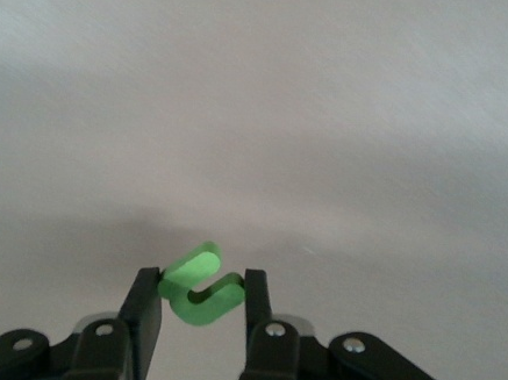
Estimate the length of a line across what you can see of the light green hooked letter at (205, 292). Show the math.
Real size ≈ 2.4 cm
Endpoints: (182, 258), (221, 316)
Size in pixels = √((221 − 182)² + (316 − 258)²) = 70 px
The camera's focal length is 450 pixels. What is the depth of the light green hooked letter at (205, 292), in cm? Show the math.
Depth = focal length × real size / size in pixels = 450 × 2.4 / 70 = 15.4 cm
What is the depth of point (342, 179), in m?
0.208
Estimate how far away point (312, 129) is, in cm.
20.6
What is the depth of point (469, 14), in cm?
20.0
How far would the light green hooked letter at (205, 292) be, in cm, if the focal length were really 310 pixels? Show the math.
Depth = focal length × real size / size in pixels = 310 × 2.4 / 70 = 10.6 cm
